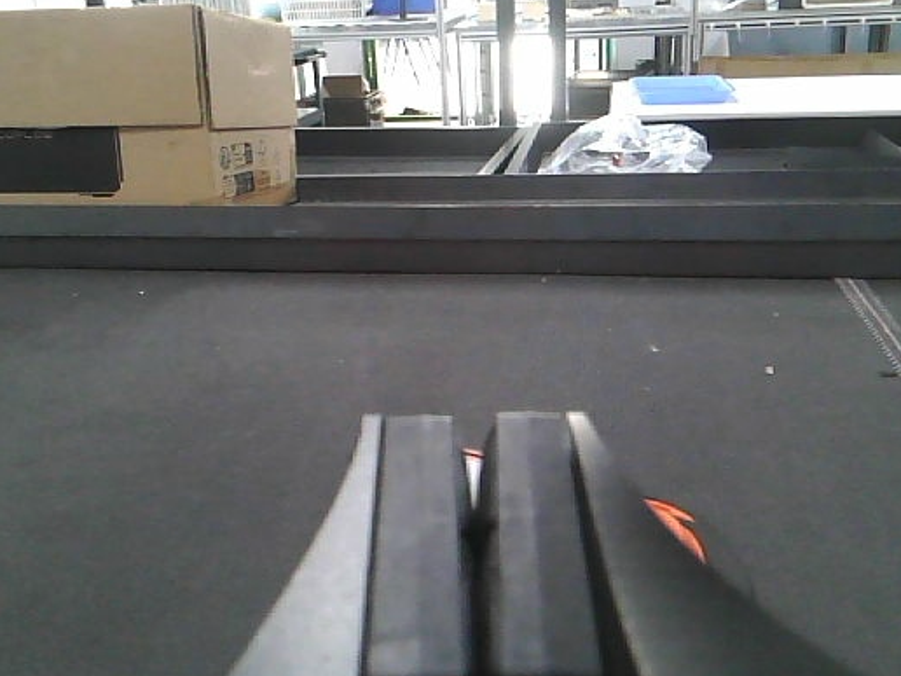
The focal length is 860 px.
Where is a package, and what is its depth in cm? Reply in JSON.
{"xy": [613, 142], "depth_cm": 164.0}
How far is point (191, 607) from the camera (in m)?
0.476
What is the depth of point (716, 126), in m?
1.919
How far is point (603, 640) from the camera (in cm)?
7.8
